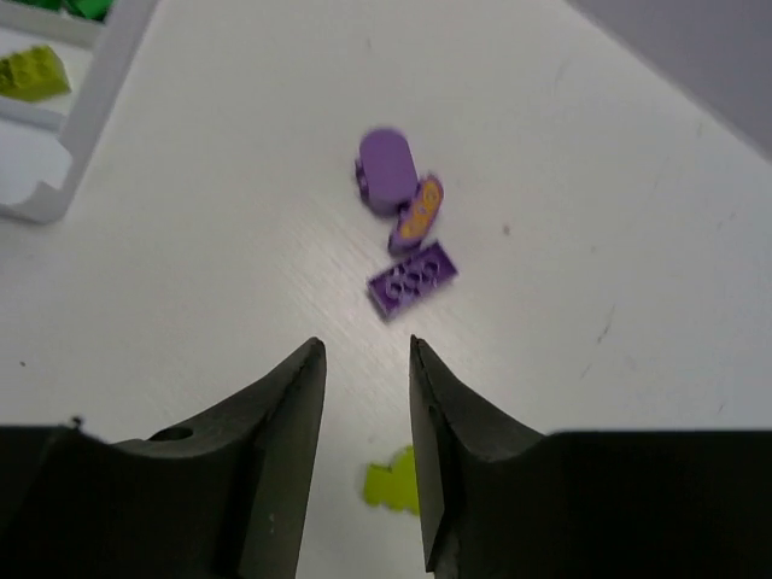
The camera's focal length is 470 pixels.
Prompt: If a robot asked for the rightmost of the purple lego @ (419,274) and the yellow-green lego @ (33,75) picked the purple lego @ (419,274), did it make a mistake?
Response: No

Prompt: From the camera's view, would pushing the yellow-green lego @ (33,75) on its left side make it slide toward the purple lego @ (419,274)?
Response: Yes

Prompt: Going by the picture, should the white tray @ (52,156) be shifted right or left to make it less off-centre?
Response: Right

